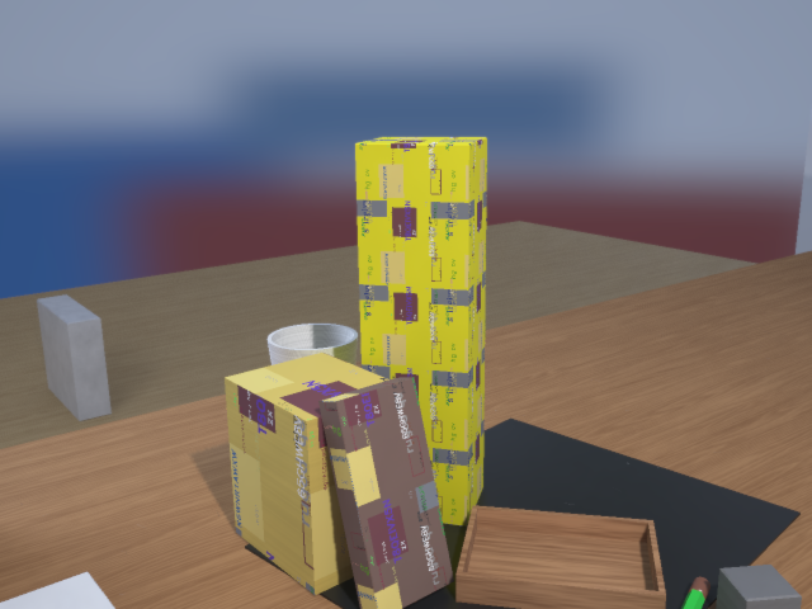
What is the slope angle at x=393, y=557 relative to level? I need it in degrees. 74°.
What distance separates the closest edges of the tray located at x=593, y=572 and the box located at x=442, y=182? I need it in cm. 0.4 centimetres.
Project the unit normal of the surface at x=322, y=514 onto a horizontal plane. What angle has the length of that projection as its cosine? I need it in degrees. 0°.
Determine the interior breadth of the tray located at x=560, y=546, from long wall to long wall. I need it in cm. 7.5 centimetres.
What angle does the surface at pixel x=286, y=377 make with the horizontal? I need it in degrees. 0°.
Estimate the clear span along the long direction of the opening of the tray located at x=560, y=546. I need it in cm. 10.9 centimetres.
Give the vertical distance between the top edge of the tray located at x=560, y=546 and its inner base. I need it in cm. 1.4 centimetres.
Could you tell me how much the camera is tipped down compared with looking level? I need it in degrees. 15°.
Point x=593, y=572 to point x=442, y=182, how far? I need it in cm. 25.4 centimetres.
